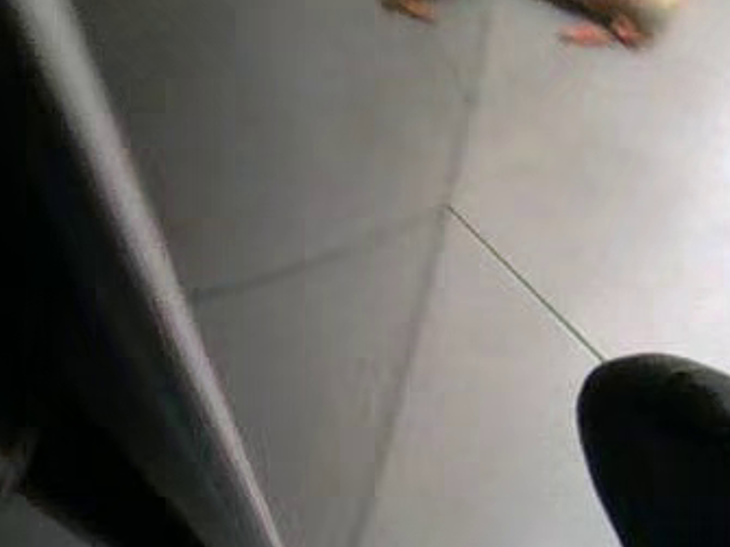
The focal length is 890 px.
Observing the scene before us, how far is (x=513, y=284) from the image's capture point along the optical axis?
768mm

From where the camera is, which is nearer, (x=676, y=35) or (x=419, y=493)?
(x=419, y=493)

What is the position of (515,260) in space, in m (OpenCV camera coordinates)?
(0.125, -0.010, 0.779)

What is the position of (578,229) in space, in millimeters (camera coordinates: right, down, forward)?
(180, -37, 794)

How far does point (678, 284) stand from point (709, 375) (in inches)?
28.03

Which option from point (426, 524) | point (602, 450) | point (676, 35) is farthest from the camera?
point (676, 35)

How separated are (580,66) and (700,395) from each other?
0.825m

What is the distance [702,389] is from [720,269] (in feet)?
2.402

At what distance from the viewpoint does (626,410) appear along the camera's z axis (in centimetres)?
9.8

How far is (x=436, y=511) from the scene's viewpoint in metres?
0.678

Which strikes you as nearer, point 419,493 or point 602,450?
point 602,450

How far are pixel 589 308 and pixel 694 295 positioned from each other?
0.276ft

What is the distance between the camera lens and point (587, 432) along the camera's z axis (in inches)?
4.21

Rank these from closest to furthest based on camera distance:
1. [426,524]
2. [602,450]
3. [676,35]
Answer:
[602,450] < [426,524] < [676,35]

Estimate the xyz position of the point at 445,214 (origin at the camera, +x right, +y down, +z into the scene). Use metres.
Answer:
(0.068, -0.051, 0.791)

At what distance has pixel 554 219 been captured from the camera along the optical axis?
79.8cm

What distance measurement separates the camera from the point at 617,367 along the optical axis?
0.337 feet

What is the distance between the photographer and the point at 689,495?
0.088 meters

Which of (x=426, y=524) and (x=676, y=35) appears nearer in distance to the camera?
(x=426, y=524)

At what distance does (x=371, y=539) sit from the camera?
0.668 meters

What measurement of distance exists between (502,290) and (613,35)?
0.294m

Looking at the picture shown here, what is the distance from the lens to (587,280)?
772 mm

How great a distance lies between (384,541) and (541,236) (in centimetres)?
29.7
